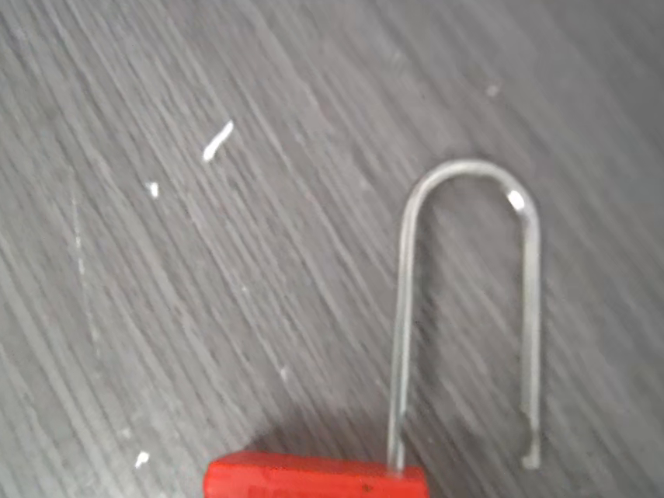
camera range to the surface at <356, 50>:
12.4 centimeters
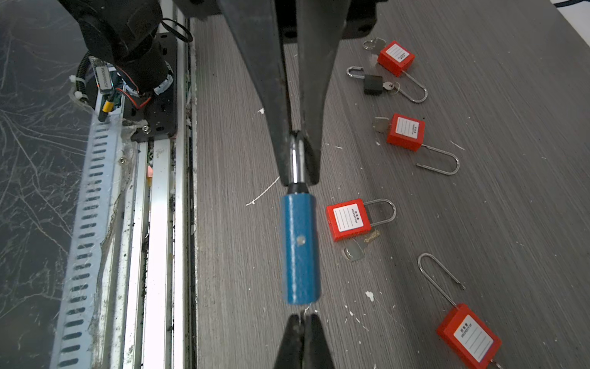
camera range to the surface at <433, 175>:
35.3 centimeters
